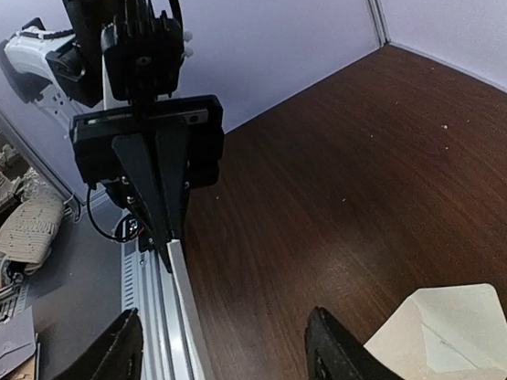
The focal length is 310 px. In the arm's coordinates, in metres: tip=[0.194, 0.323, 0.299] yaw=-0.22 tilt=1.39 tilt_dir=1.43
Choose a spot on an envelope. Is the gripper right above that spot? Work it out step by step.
Envelope: at (445, 336)
Spot straight below the gripper: below the image
Error right in the image ≈ 0.135 m
Error up in the image ≈ 0.042 m
Image right, in the arm's axes = (cos(yaw), sin(yaw)) = (cos(-0.22), sin(-0.22)) = (0.976, -0.218)
Image up, in the arm's axes = (-sin(yaw), cos(yaw)) = (0.218, 0.976)
Move = error right × image right + error up × image up = 0.135 × (0.976, -0.218) + 0.042 × (0.218, 0.976) = (0.141, 0.012) m
Goal = tip + move = (0.194, 0.323) + (0.141, 0.012) = (0.335, 0.335) m
Distance to move = √(0.141² + 0.012²) = 0.142 m
Lined up (within 0.02 m)? 0.142 ≥ 0.02, so no
